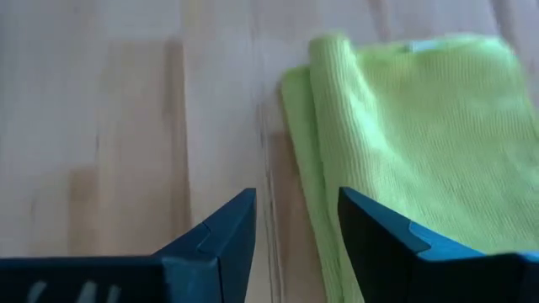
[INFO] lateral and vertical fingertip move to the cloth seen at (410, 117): Right by 7.2 cm / up by 1.8 cm
